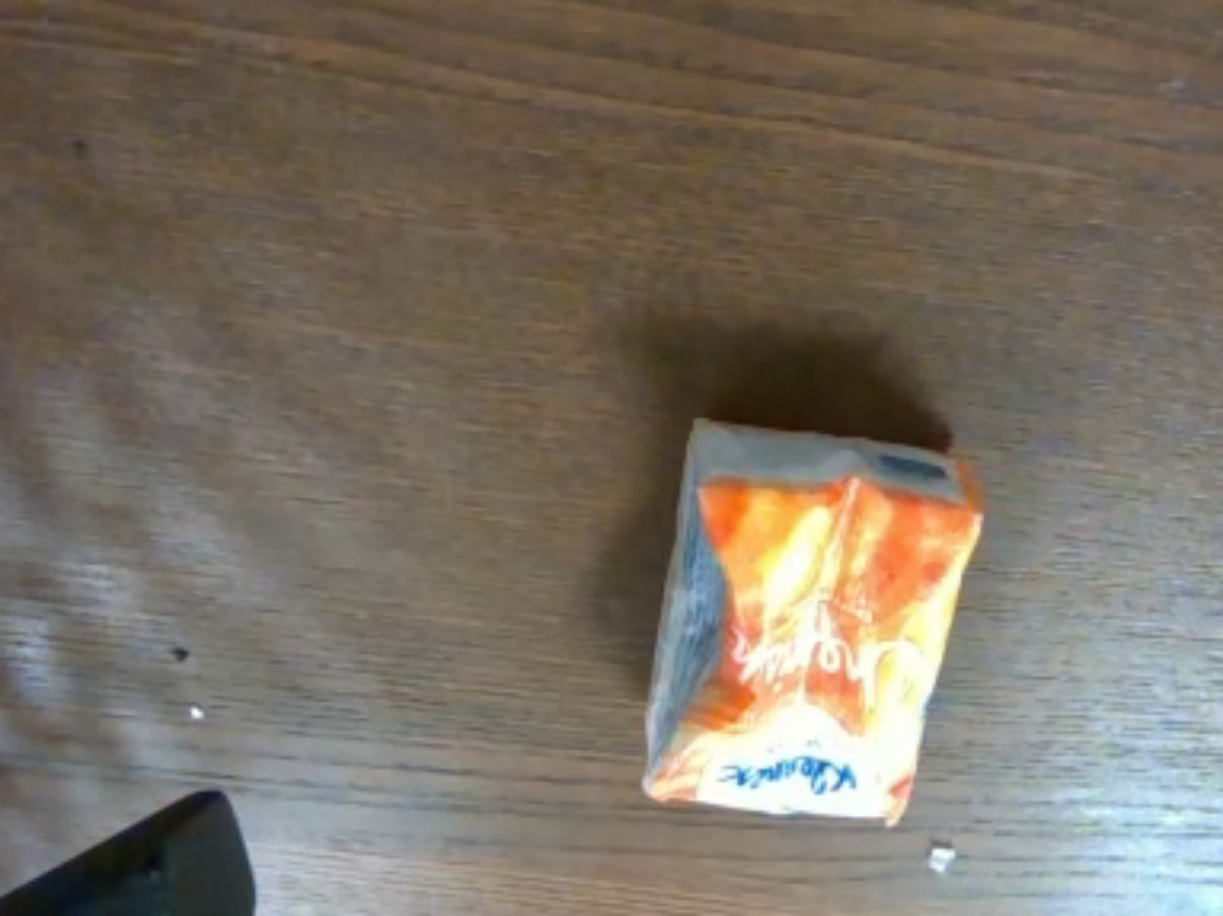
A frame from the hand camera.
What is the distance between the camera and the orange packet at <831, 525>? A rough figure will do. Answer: around 17 centimeters
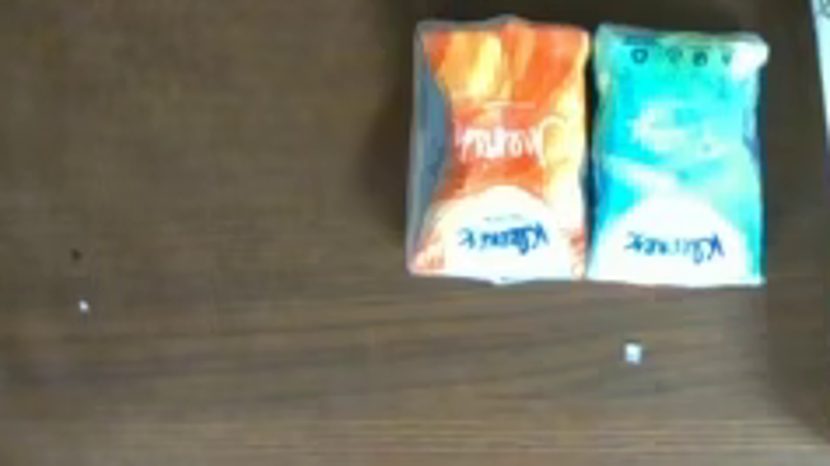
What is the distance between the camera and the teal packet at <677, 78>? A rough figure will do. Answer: around 32 centimeters
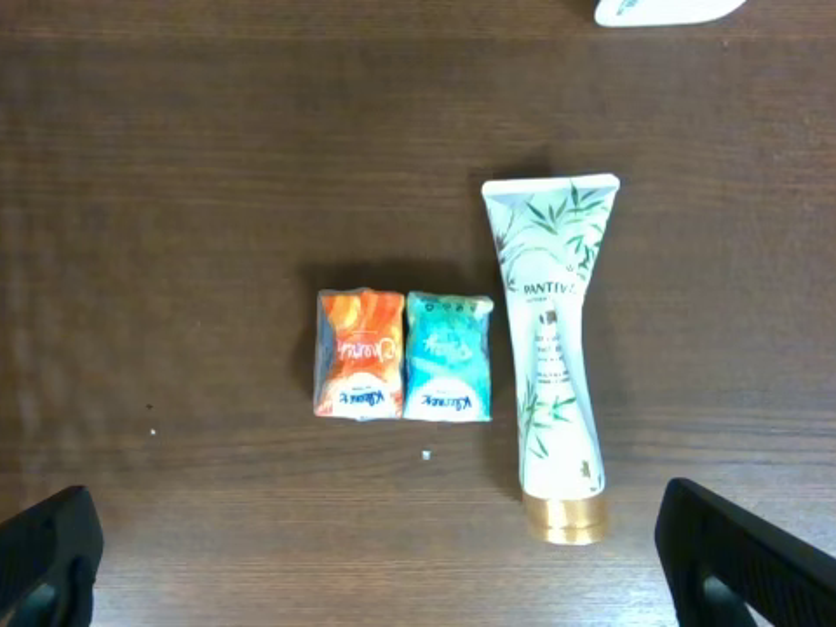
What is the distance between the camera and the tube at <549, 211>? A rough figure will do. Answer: around 32 centimeters
